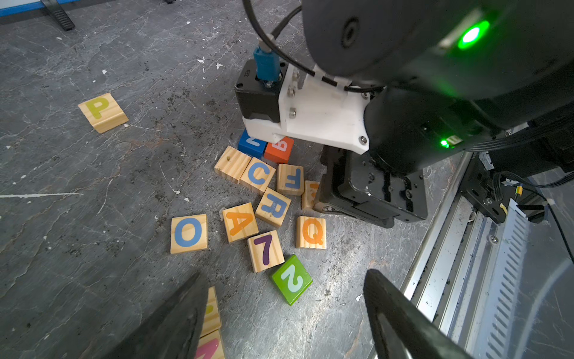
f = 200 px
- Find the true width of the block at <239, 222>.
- 3.0 cm
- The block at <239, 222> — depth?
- 19.6 cm
